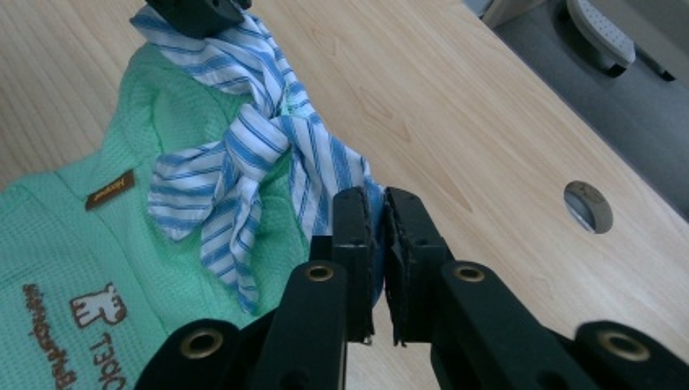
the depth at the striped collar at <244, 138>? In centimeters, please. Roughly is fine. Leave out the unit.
10
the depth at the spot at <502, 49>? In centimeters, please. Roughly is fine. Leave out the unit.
37
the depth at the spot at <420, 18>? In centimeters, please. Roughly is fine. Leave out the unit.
35
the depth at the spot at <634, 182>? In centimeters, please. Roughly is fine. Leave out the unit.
33
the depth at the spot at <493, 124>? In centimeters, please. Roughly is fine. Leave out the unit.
31
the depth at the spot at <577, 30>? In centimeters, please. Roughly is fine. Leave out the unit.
151
